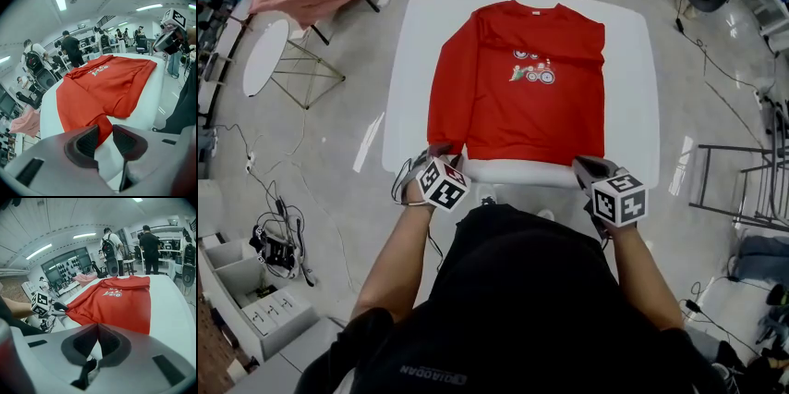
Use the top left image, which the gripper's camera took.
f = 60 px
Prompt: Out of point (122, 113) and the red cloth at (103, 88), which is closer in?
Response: point (122, 113)

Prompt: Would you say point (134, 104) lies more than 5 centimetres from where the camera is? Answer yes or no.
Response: yes

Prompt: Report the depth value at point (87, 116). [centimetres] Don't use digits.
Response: thirteen centimetres

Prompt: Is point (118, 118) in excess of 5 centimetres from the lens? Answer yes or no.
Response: yes

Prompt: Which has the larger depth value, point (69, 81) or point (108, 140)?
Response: point (69, 81)

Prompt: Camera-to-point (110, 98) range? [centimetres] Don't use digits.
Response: fifteen centimetres

